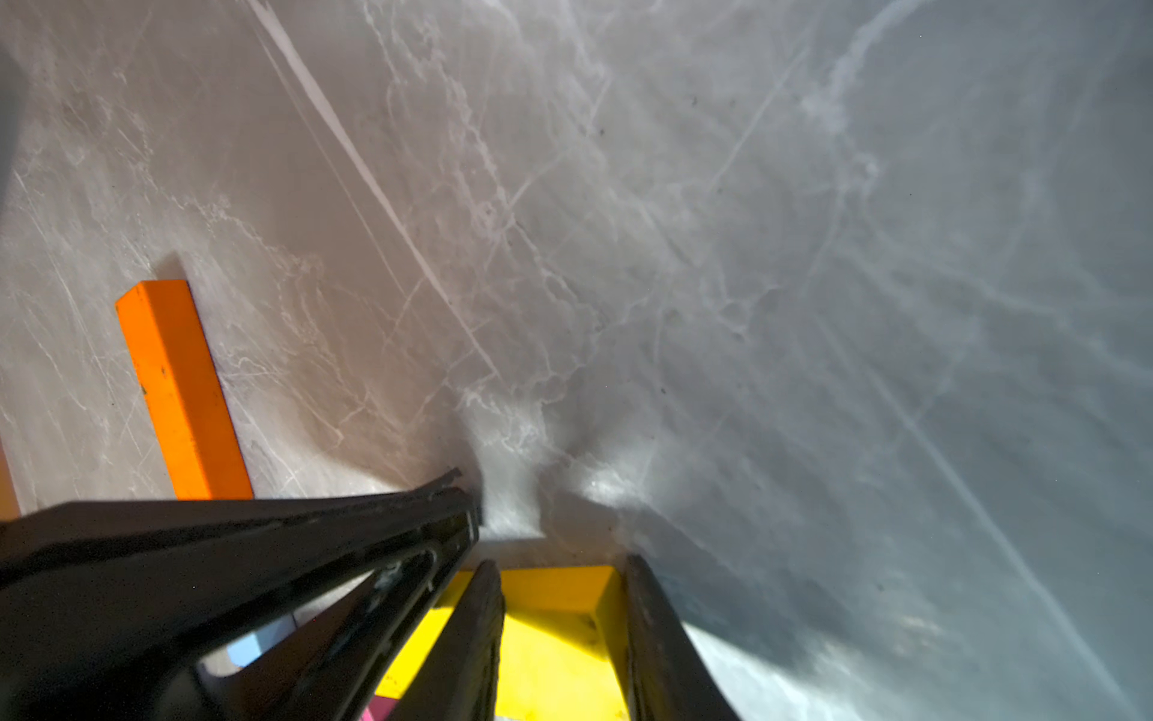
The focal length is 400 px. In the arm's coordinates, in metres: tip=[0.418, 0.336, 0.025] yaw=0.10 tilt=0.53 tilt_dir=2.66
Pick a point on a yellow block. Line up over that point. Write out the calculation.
Yellow block: pixel (562, 623)
Spot straight below the gripper: (566, 582)
Gap right in the image ≈ 0.003 m
Gap up in the image ≈ -0.004 m
Image right, in the arm's axes = (cos(yaw), sin(yaw)) = (cos(0.10), sin(0.10)) = (0.995, 0.100)
Image up, in the arm's axes = (-sin(yaw), cos(yaw)) = (-0.100, 0.995)
Move = gap right × image right + gap up × image up = 0.003 × (0.995, 0.100) + (-0.004) × (-0.100, 0.995) = (0.003, -0.004) m
Target = tip + move = (0.418, 0.336) + (0.003, -0.004) = (0.421, 0.332) m
Distance to move = √(0.003² + (-0.004)²) = 0.005 m
Lined up to begin with (within 0.02 m)? 0.005 < 0.02, so yes
